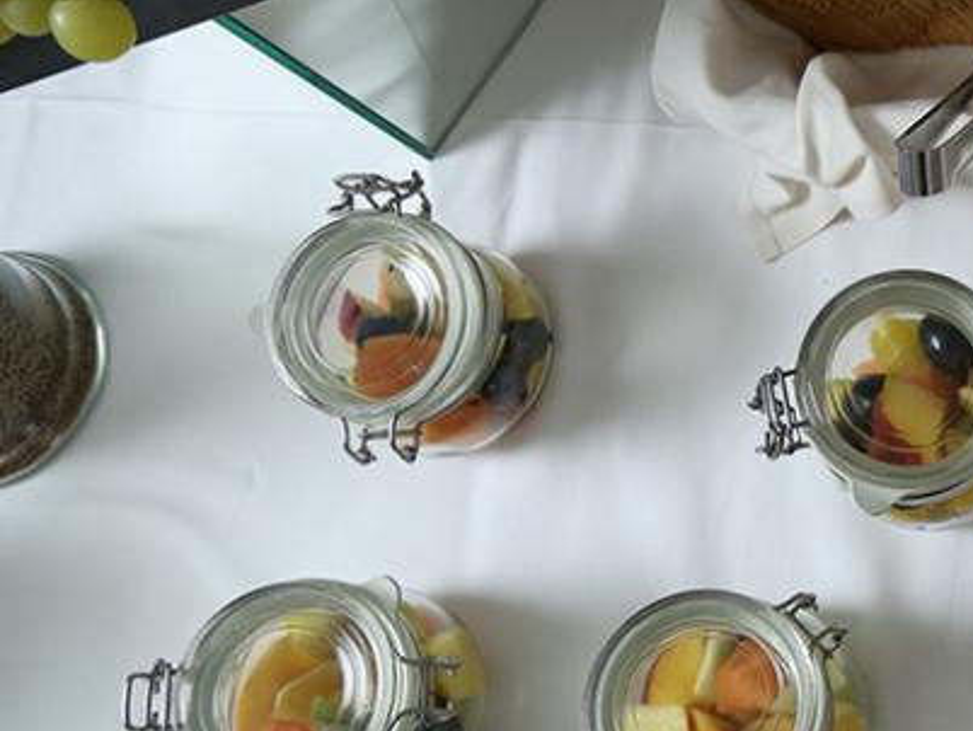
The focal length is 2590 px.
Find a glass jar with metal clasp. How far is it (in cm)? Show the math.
Pixel: (320, 698)
Opposite edges: (124, 708), (482, 688)
Span in the image = sqrt((482 - 124)**2 + (708 - 688)**2) = 359 px
Actual span ~ 14.6 cm
Distance from the camera = focal length * actual span / span in the image = 2590 * 14.6 / 359 = 105.3 cm
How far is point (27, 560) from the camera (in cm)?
118.0
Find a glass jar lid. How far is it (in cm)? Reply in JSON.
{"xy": [707, 715], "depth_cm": 101.6}
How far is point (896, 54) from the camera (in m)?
1.156
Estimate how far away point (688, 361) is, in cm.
114.5
